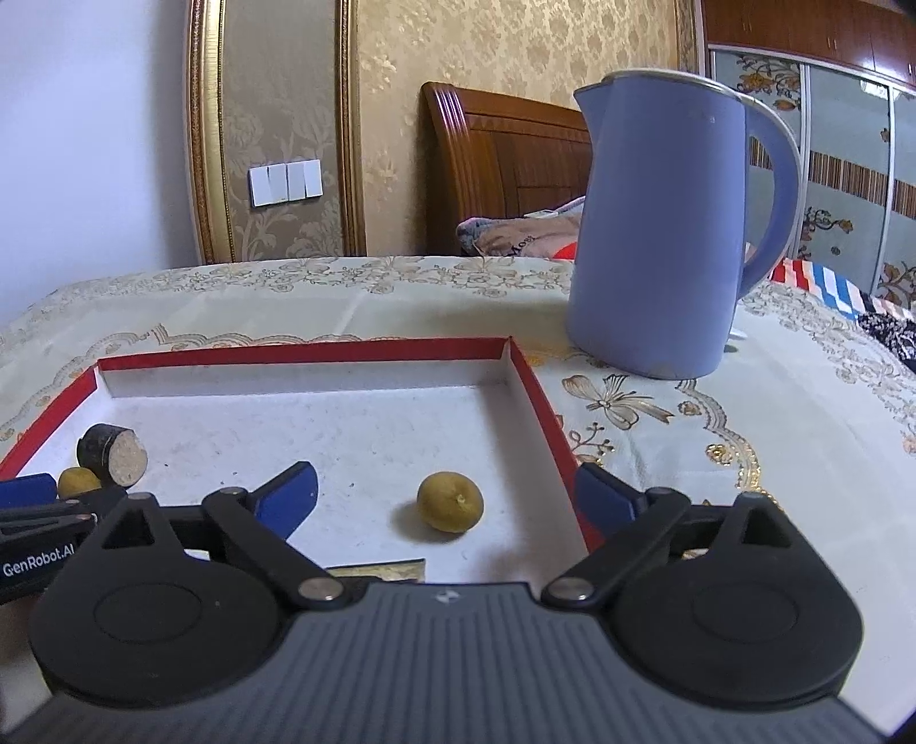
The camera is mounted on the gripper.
(1) From the viewpoint of someone looking back toward the camera, is the tall lavender plastic kettle at 663,272 left of the small round yellow-brown fruit at 450,502?
Solution: Yes
(2) Would a robot be mistaken if it reported that the tall lavender plastic kettle at 663,272 appears left of the small round yellow-brown fruit at 450,502 in the camera image?
Solution: Yes
(3) With y measured upward from the image's bottom edge, which of the small round yellow-brown fruit at 450,502 or the tall lavender plastic kettle at 663,272 comes first when sorting by y descending?
Solution: The tall lavender plastic kettle
